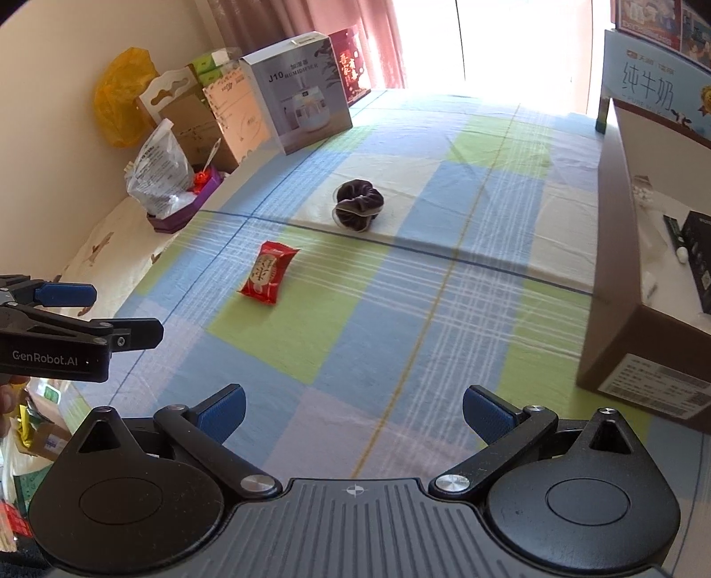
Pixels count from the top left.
I need the actual distance from the surface at [523, 246] to the surface at [137, 205], not the on-screen one. (in centimeters) Number only. Answer: 152.8
Please report the distance between the lens and the surface at [585, 344]. (in centimeters) Number only. Answer: 23.0
Please tell me the depth of the surface at [454, 219] as seen from the camera. (in centimeters) Number only. Answer: 34.9
How far away from the viewer does the surface at [433, 37] sit, in centimeters? Number only. Answer: 113.6
Report the point-to-point distance between the surface at [185, 212] and the surface at [585, 344]. (in centimeters) Number only. Answer: 109.3
